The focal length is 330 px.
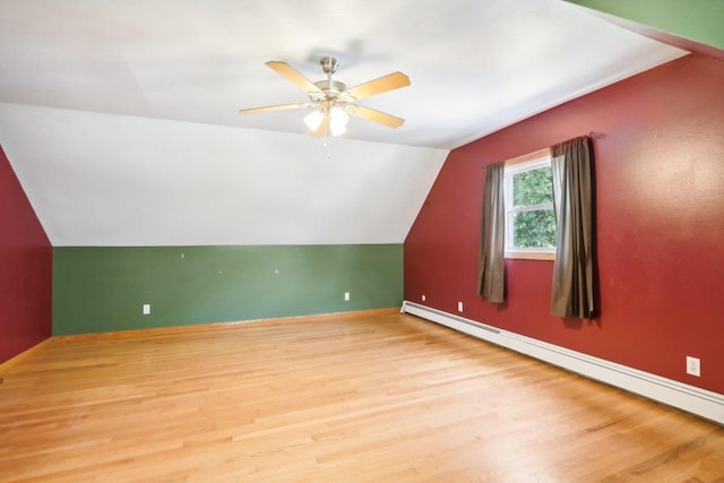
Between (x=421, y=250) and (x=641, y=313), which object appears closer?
(x=641, y=313)

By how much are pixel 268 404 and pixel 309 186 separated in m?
2.73

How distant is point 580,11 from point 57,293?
5.70 m

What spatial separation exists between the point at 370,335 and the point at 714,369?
3107 mm

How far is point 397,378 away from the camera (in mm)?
2924

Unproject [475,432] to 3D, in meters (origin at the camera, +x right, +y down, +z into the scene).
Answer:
(0.70, 1.18, 2.06)

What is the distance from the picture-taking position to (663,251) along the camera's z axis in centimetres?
239

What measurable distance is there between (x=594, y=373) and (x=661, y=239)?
121 centimetres

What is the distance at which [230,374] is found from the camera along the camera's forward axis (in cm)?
304

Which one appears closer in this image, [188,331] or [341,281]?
[188,331]

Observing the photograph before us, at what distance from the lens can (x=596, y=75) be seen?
2.54 m

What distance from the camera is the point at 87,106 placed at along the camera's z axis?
2.93 metres

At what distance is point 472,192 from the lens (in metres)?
4.19

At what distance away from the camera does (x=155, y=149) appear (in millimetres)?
3492

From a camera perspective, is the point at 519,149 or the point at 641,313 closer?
the point at 641,313

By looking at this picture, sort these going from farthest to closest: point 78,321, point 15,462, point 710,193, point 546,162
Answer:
point 78,321 → point 546,162 → point 710,193 → point 15,462

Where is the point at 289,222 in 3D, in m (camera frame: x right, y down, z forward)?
(-1.05, -0.28, 4.81)

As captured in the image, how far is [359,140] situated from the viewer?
159 inches

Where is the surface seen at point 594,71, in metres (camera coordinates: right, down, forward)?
(1.73, -1.26, 2.48)

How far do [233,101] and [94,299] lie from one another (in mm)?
3256

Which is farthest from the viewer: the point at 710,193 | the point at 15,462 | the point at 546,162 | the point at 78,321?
the point at 78,321

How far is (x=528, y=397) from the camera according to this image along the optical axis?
8.29ft

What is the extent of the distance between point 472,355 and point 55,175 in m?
4.71
